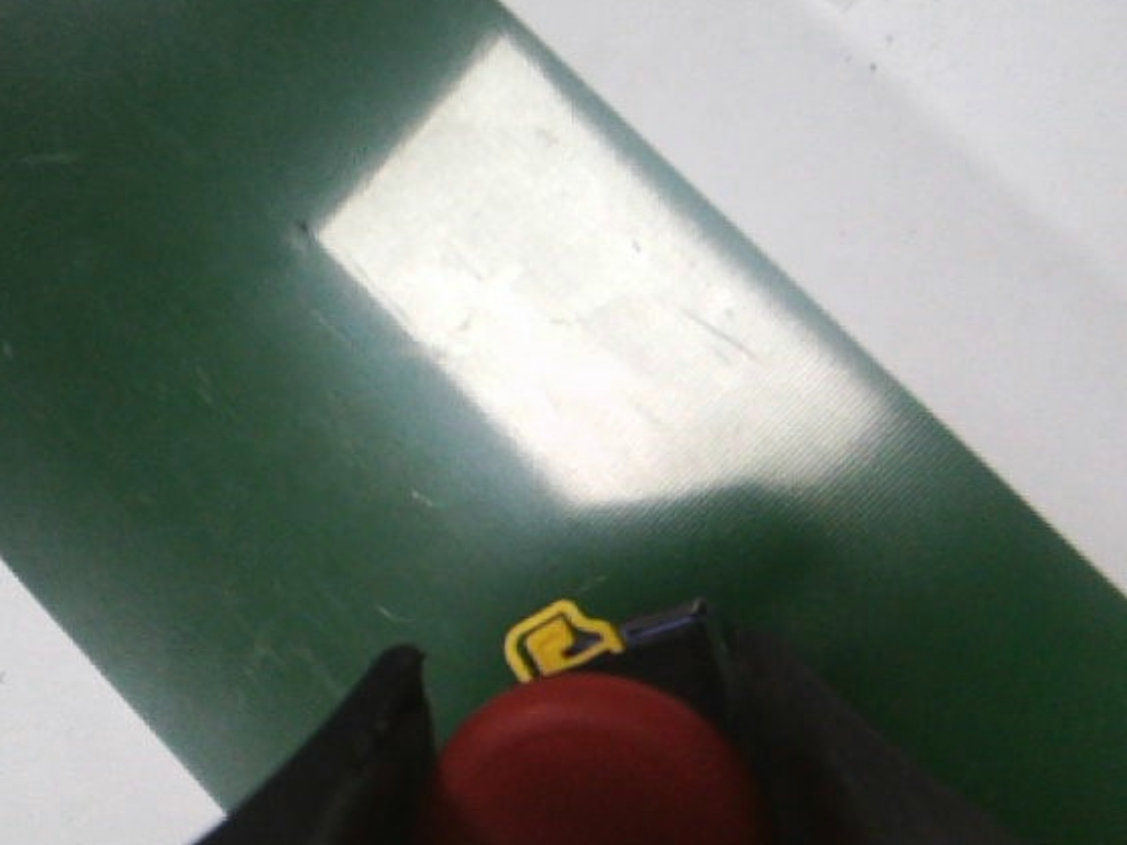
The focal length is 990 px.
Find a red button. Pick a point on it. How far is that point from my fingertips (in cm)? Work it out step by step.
Where the fingertips would meet: at (597, 720), depth ~ 11.7 cm
Red button: at (592, 823), depth ~ 9.7 cm
Forward = object depth - fingertip depth = 9.7 - 11.7 = -2.0 cm
Right of the fingertips ~ -0.1 cm
Down from the fingertips ~ 0.5 cm
Distance = sqrt(forward**2 + right**2 + down**2) = sqrt((-2.0)**2 + (-0.1)**2 + 0.5**2) = 2.1 cm
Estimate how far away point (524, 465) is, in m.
0.194
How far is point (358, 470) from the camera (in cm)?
19.8
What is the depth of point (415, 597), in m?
0.195
